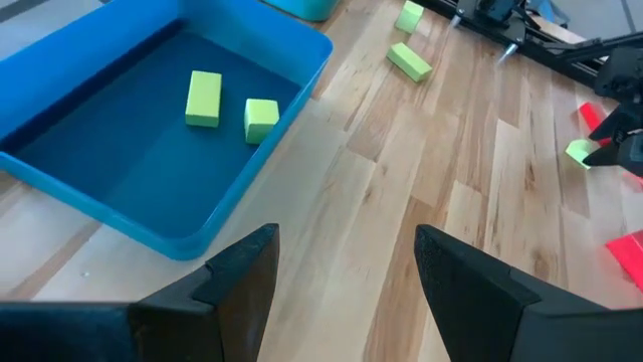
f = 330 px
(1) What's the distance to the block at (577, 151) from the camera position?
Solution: 0.445 m
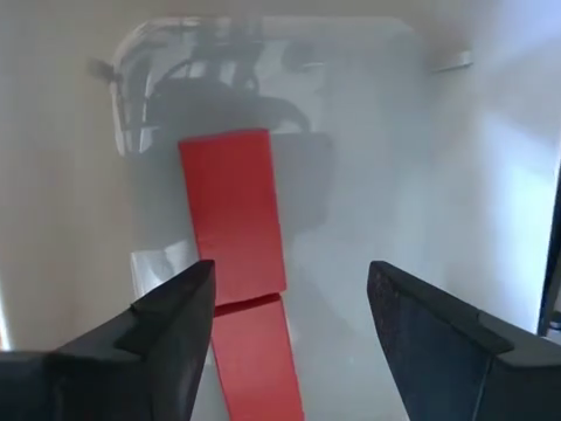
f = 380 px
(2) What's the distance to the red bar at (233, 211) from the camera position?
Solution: 0.133 m
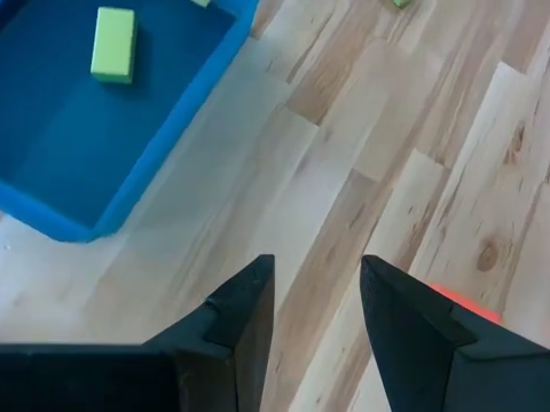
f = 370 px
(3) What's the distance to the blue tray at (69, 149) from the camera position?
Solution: 0.308 m
